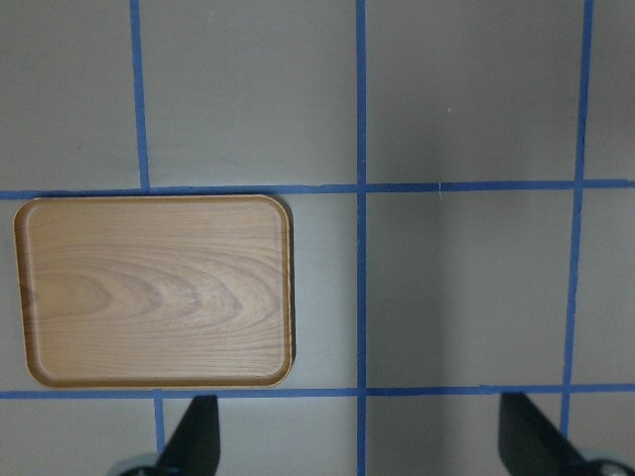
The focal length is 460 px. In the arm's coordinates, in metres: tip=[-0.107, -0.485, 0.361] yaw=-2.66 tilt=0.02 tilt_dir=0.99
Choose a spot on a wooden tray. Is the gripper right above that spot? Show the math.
Wooden tray: at (149, 292)
Spot straight below the gripper: (336, 253)
Error right in the picture ~ -0.215 m
Error up in the picture ~ -0.043 m
Picture right, in the arm's axes = (cos(yaw), sin(yaw)) = (cos(-2.66), sin(-2.66)) = (-0.886, -0.463)
Picture up, in the arm's axes = (-sin(yaw), cos(yaw)) = (0.463, -0.886)
Move = error right * picture right + error up * picture up = -0.215 * (-0.886, -0.463) + (-0.043) * (0.463, -0.886) = (0.171, 0.138) m
New position = tip + move = (-0.107, -0.485) + (0.171, 0.138) = (0.064, -0.347) m
Length of the move = sqrt(0.171**2 + 0.138**2) = 0.220 m
Lined up (within 0.02 m)? 0.220 >= 0.02, so no
